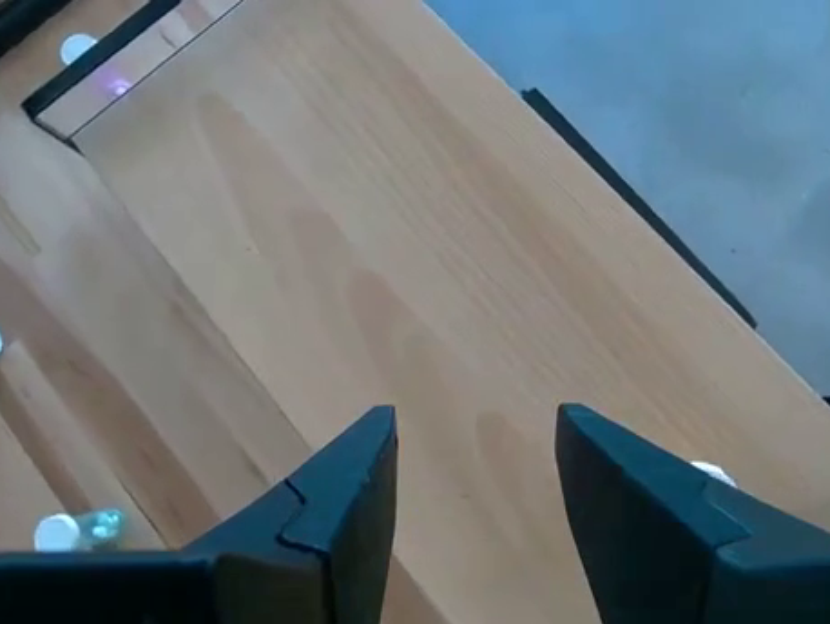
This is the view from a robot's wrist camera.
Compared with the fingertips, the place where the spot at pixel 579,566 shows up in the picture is lower.
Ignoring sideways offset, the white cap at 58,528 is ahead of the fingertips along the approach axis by 20.6 cm.
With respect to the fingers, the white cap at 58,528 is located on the left.
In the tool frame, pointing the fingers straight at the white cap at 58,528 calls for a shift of 24.7 cm left and 19.5 cm down.
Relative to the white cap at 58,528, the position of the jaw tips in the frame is higher.
